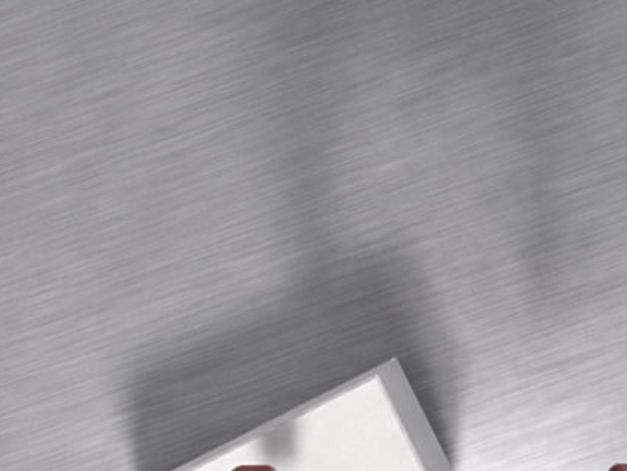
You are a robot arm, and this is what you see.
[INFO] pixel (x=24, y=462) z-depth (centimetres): 25.7
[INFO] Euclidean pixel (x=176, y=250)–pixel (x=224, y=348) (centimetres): 3.6
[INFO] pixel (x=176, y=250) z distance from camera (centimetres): 25.4
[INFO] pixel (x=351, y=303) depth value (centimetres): 24.2
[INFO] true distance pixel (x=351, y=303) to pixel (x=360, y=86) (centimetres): 7.1
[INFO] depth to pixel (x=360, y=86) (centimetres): 24.8
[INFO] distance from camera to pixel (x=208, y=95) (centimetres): 25.7
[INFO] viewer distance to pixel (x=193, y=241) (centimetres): 25.4
